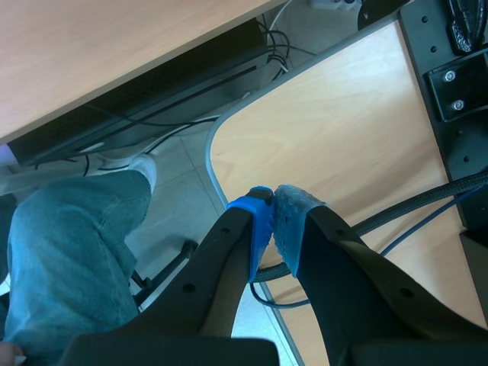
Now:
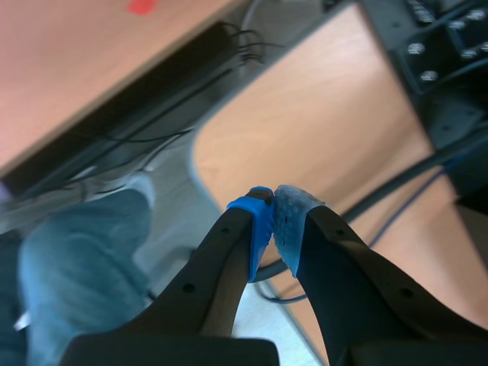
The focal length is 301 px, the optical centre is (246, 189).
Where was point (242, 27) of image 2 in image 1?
[271, 27]
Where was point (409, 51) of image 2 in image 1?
[442, 78]
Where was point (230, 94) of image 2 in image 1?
[257, 92]
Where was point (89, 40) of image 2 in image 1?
[125, 16]
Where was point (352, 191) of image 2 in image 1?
[362, 207]
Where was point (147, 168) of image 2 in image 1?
[153, 153]
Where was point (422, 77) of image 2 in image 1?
[451, 105]
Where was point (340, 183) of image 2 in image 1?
[352, 197]
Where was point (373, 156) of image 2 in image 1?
[388, 176]
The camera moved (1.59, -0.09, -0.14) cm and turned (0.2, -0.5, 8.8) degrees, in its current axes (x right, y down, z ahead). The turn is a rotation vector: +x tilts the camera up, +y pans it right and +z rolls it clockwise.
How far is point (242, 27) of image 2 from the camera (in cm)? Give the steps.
In image 1: (271, 27)
Lens distortion: small
With the camera's turn undone = (271, 27) rotated by (-0.2, 0.5, -8.8) degrees = (249, 26)
Disparity in x = 249 - 242 = 7 px, too small to triangulate
Estimated depth ≈ 96.6 cm
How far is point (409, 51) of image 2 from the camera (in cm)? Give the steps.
In image 1: (442, 78)
Lens distortion: small
With the camera's turn undone = (442, 78) rotated by (-0.2, 0.5, -8.8) degrees = (426, 50)
Disparity in x = 426 - 409 = 17 px
Pixels from centre = 426 - 246 = 180 px
Depth = (focal length × move right - pixels from centre × move ahead) / disparity = (301 × 1.59 - 180 × (-0.14)) / 17 = (478.59 - (-25.2)) / 17 = 503.79 / 17 = 29.6 cm
